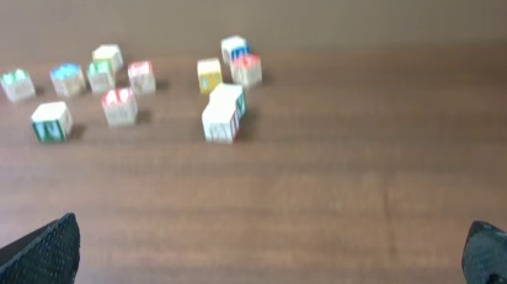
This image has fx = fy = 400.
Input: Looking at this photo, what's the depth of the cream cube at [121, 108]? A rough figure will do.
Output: 46 centimeters.
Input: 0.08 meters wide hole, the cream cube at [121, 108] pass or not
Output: Yes.
